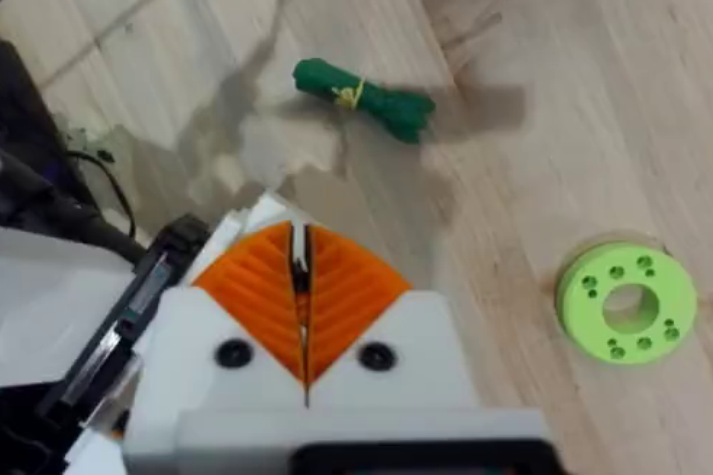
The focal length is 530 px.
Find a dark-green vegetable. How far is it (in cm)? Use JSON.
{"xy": [365, 94], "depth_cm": 36.4}
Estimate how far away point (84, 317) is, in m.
0.21
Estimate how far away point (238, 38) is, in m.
0.39
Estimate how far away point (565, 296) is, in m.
0.38
